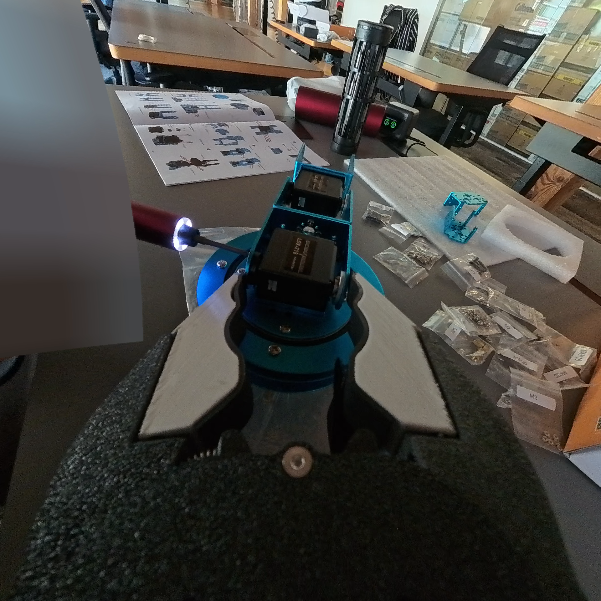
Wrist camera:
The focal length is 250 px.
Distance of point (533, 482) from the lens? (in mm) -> Approximately 52 millimetres.
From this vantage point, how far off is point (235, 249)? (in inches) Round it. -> Depth: 6 inches.
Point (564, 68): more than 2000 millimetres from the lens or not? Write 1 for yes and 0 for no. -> 1
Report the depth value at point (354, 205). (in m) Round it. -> Roughly 0.39 metres.
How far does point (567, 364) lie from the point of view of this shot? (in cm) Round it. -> Estimated at 25 centimetres.
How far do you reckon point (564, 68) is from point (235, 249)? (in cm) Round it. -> ~475 centimetres
